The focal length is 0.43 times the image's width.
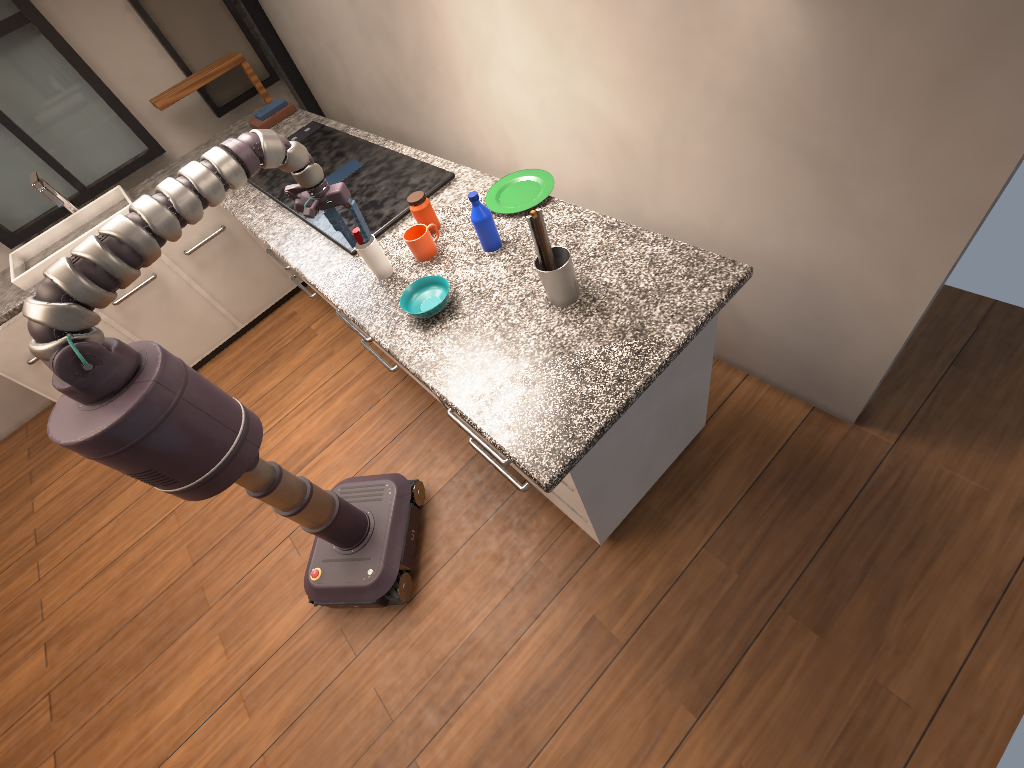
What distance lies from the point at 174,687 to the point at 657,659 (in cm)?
197.6

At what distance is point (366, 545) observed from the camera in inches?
71.80

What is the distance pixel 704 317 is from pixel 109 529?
10.521ft

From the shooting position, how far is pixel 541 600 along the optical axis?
171.7 centimetres

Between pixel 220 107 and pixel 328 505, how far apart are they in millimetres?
3128

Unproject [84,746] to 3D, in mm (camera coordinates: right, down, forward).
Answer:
(-1761, 1494, 1884)

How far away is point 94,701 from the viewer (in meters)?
1.985

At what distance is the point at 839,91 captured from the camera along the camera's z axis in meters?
1.053

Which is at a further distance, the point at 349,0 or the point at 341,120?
the point at 341,120

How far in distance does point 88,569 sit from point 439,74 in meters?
3.089

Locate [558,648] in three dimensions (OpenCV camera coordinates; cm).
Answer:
(16.4, 93.3, 161.3)

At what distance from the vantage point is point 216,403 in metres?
1.179

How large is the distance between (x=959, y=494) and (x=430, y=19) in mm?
2664

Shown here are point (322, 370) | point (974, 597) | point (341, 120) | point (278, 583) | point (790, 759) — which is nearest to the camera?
point (790, 759)

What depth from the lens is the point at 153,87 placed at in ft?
9.787

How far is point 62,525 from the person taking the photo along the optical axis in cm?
266.2

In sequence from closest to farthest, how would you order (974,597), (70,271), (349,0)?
(70,271)
(974,597)
(349,0)

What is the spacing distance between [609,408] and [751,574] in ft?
3.249

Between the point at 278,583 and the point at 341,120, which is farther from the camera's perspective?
the point at 341,120

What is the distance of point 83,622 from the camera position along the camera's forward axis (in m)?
2.235

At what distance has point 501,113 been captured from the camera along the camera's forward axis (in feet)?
6.527

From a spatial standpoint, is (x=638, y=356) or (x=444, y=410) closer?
(x=638, y=356)

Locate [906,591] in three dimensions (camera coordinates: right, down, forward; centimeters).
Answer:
(124.0, 65.2, 143.7)
